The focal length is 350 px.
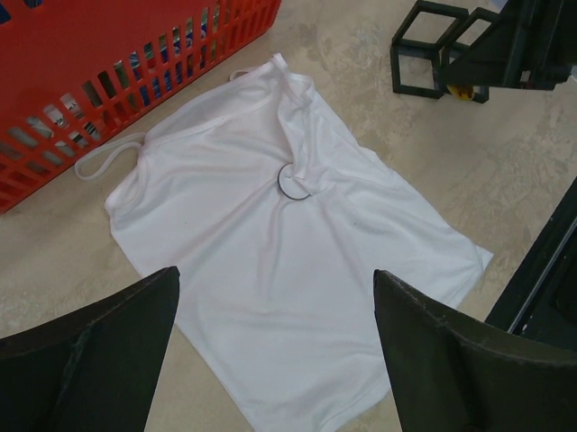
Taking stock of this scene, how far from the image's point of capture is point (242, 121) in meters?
0.40

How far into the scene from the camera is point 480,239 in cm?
43.1

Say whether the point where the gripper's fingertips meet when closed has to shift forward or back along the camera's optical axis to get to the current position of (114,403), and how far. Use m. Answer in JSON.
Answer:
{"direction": "back", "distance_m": 0.054}

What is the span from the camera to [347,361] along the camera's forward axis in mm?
358

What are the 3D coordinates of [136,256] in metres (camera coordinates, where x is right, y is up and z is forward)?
(-0.155, -0.037, 0.345)

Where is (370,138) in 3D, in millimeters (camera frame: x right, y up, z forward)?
(94, 100, 437)

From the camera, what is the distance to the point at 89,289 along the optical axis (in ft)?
1.09

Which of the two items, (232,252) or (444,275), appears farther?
(444,275)

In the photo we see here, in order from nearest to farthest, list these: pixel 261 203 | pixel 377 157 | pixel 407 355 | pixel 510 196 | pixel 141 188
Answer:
pixel 407 355, pixel 141 188, pixel 261 203, pixel 377 157, pixel 510 196

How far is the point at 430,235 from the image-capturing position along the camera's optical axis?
16.20 inches

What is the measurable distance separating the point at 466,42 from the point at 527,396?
0.58 m

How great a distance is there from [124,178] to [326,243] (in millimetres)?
225

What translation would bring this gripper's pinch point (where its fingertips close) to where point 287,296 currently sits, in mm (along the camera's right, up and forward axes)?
(1, -56, 217)

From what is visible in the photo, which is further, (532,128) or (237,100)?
(532,128)

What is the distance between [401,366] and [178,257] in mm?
285

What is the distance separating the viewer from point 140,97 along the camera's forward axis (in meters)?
0.34

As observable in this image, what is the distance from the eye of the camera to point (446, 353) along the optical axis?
0.257ft

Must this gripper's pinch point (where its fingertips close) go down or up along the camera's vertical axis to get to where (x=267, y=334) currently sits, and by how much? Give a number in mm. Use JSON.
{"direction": "down", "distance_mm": 91}

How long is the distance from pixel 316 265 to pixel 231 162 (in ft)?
0.48

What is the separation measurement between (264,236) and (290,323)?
9.5 centimetres

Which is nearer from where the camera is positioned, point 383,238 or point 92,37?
point 92,37

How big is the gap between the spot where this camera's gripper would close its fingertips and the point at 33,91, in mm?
225

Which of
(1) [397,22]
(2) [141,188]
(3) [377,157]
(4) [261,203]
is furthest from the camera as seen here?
(1) [397,22]

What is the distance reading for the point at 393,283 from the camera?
0.12m

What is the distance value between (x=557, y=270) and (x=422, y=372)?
45.9 centimetres

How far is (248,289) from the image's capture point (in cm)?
35.9

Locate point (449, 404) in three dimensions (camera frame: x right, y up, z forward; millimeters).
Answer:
(34, -41, 77)
